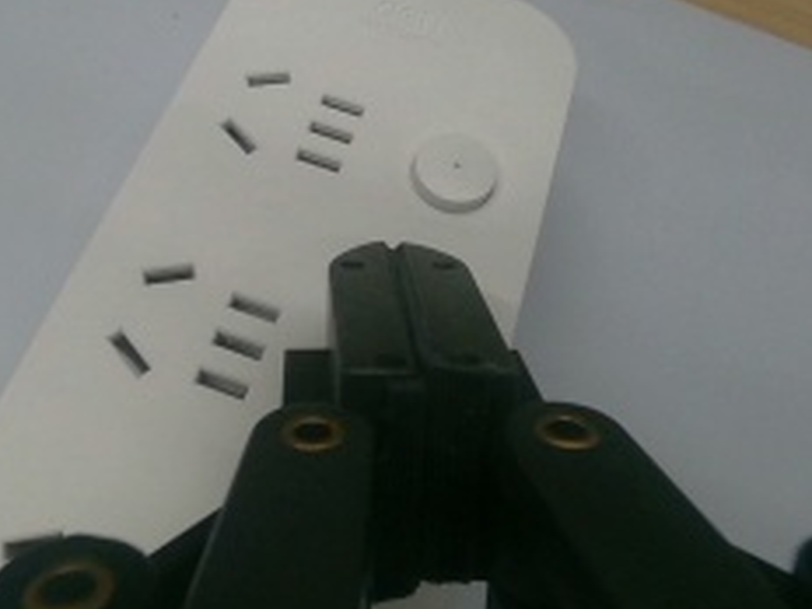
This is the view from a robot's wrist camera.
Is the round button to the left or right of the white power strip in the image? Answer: right
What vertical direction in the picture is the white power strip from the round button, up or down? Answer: down
